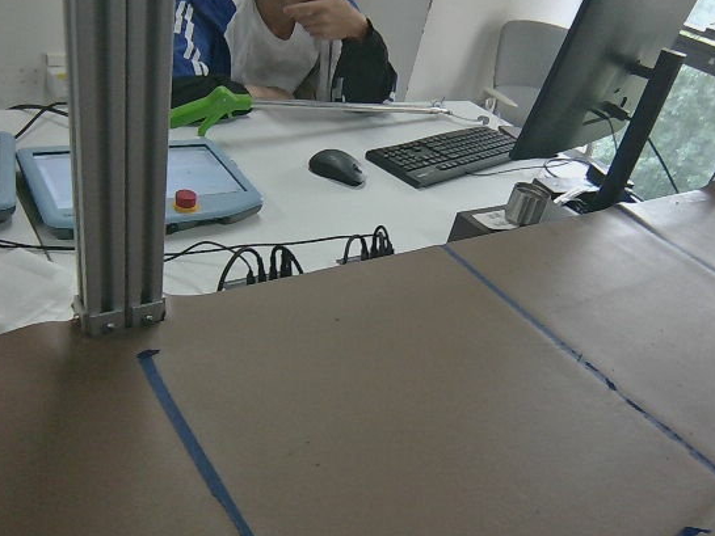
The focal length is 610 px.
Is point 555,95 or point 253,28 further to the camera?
point 253,28

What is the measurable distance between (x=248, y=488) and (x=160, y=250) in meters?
0.20

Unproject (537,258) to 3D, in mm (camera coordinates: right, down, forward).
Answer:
(237, -12, 802)

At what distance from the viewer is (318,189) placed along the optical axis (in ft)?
3.43

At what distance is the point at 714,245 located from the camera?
3.192 ft

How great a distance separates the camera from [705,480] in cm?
52.8

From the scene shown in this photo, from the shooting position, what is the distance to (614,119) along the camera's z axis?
46.12 inches

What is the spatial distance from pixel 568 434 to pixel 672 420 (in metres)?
0.13

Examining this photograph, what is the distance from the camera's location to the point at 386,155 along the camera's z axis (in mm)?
1199

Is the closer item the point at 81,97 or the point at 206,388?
the point at 81,97

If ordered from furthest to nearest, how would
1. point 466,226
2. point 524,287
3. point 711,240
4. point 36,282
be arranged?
point 711,240 → point 466,226 → point 524,287 → point 36,282

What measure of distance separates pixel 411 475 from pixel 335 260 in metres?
0.44

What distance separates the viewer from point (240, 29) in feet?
4.22

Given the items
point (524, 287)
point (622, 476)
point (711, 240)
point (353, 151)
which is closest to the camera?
point (622, 476)

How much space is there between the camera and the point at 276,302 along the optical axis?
23.66 inches

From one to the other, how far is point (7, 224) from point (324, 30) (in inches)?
28.33

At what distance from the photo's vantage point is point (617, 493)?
492 millimetres

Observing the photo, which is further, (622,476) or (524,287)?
(524,287)

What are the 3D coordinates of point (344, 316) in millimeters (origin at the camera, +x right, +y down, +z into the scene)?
(-13, 48, 606)

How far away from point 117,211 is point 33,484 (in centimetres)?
19.2

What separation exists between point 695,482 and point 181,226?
2.171 ft

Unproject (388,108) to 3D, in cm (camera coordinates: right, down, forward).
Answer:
(7.2, -36.8, 141.0)

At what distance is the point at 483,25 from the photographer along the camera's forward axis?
2353 mm
